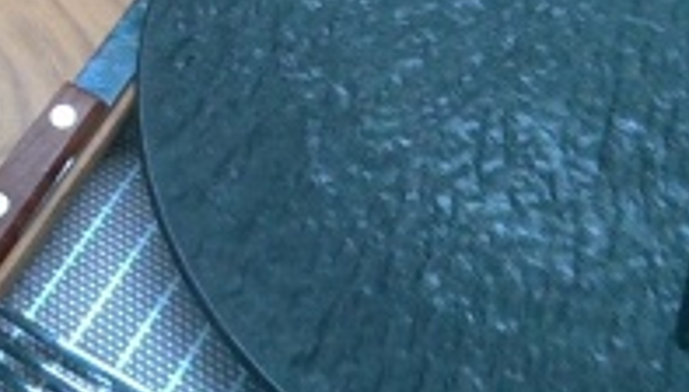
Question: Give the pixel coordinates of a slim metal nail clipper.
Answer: This image doesn't seem to have a slim metal nail clipper in it.

